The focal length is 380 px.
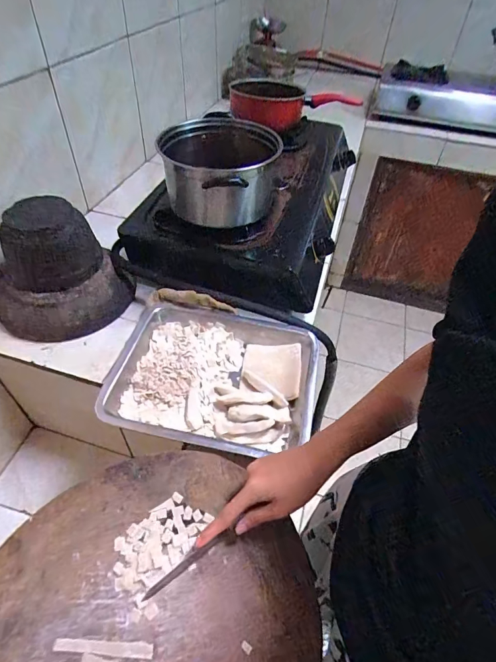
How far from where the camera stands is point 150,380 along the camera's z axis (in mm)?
593

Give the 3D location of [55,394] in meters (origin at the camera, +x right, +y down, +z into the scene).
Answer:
(-0.352, 0.116, 0.695)

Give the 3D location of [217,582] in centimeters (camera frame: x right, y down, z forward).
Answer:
(-3.1, 25.9, 39.2)

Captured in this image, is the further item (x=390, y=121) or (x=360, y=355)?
(x=360, y=355)

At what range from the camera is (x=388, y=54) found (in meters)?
1.890

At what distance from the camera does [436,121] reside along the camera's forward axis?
1.546 meters

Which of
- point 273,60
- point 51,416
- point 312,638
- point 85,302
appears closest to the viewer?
point 312,638

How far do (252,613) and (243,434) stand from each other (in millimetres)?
211

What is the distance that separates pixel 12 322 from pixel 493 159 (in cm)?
181.4

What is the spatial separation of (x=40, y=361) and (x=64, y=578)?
351 millimetres

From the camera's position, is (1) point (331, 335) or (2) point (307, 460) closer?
(2) point (307, 460)

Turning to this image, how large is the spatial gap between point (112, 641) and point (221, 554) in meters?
0.123

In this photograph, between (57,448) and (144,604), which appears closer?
(144,604)

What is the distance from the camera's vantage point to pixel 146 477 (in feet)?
1.503

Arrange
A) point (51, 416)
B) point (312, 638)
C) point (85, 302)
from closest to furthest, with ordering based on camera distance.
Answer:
point (312, 638) < point (85, 302) < point (51, 416)

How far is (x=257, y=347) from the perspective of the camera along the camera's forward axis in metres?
0.674

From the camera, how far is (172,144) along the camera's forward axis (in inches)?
27.60

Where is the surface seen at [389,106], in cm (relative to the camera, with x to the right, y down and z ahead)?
(57.6, -91.3, 154.8)

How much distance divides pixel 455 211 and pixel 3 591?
6.514 feet

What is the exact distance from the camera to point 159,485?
0.454 meters

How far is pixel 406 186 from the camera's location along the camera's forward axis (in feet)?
5.404

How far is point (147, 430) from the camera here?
0.525 m

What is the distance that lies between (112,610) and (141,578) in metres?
0.036
